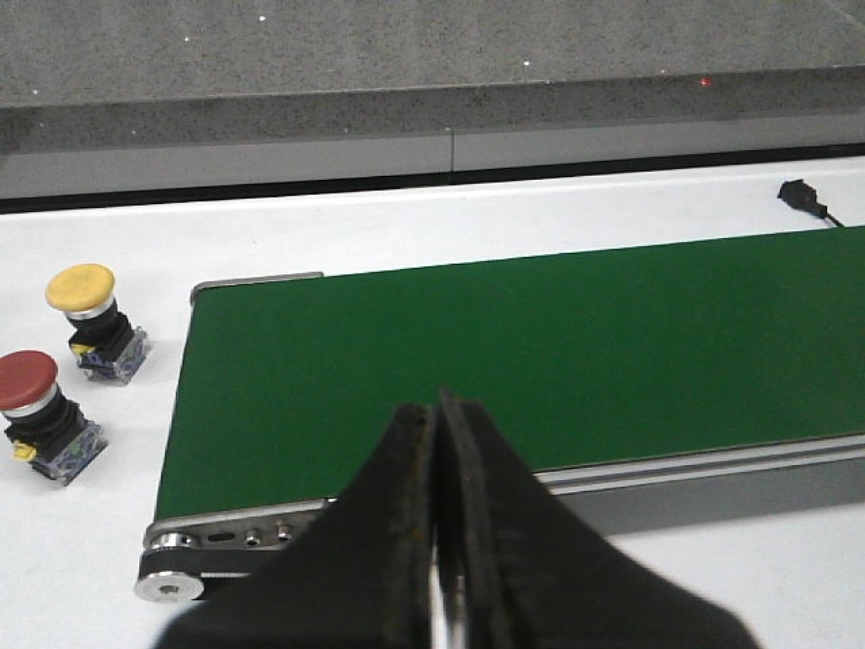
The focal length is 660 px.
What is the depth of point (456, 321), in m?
0.381
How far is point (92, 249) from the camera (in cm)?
53.6
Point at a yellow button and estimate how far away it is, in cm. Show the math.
Position in the image: (83, 287)
Edge pixels: (47, 287), (112, 287)
Span in the image = 112 - 47 = 65 px
Actual span ~ 3.7 cm
Distance = focal length * actual span / span in the image = 660 * 3.7 / 65 = 37.6 cm
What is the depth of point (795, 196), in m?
0.564
